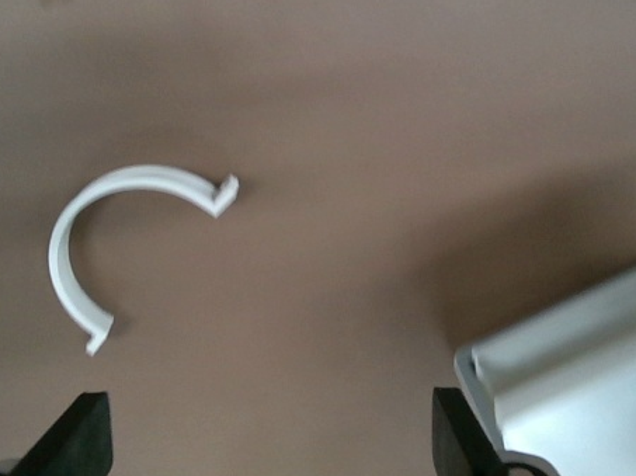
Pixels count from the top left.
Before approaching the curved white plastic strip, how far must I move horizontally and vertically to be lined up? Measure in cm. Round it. left by 7 cm and up by 4 cm
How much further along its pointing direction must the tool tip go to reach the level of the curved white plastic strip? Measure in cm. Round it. 27 cm
